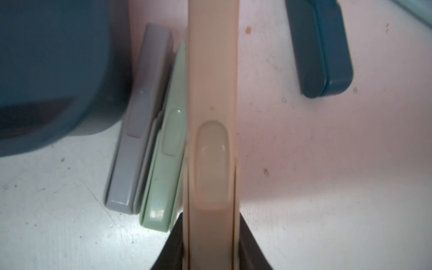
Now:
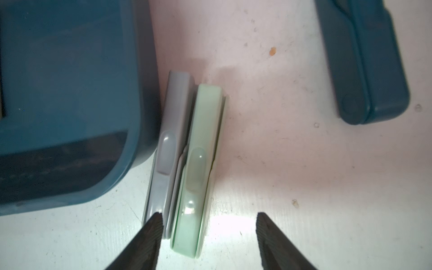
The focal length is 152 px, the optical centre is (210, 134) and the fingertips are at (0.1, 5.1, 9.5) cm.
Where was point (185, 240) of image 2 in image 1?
[158, 211]
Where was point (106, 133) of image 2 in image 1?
[58, 97]
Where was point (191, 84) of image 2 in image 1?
[170, 43]
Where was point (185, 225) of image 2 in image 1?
[159, 194]
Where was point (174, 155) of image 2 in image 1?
[148, 117]
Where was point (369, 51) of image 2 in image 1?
[326, 33]
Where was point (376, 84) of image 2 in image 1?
[331, 61]
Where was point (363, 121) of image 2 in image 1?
[321, 93]
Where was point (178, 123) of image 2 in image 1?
[153, 83]
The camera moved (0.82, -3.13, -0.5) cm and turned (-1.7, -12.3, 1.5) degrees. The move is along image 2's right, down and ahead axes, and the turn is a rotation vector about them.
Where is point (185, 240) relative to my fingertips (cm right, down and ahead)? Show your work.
In image 1: (158, 211)
Lens distortion: small, but non-square pixels can throw off triangulation
Depth ≈ 12.6 cm
Right of the camera ≈ -2.0 cm
Down from the camera ≈ 8.2 cm
From the fingertips = (right, down, depth) - fingertips = (-2.0, 8.2, 12.6) - (0.1, 5.1, 9.5) = (-2.1, 3.1, 3.1) cm
Between the fingers? no
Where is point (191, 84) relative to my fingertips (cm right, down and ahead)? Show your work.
In image 1: (170, 43)
Lens distortion: small
Corrected for the turn = (170, 43) rotated by (1.7, 12.3, -1.5) degrees = (201, 41)
Disparity in y = 41 - 84 = -43 px
Pixels from centre = 41 - 134 = -93 px
Depth = (focal length * move down - pixels from centre * move ahead) / disparity = (152 * (-3.13) - (-93) * (-0.5)) / (-43) = (-475.76 - 46.5) / (-43) = -522.26 / (-43) = 12.1 cm
Right of the camera ≈ -1.5 cm
Down from the camera ≈ -3.8 cm
From the fingertips = (right, down, depth) - fingertips = (-1.5, -3.8, 12.1) - (0.1, 5.1, 9.5) = (-1.6, -8.9, 2.6) cm
Between the fingers? no
